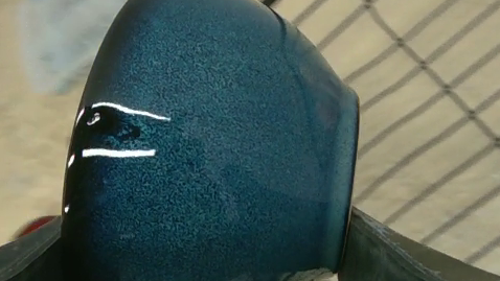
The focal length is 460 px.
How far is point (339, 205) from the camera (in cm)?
11.5
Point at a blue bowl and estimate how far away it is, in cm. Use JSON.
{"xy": [210, 173], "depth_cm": 10.1}
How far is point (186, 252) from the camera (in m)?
0.100
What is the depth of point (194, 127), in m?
0.102
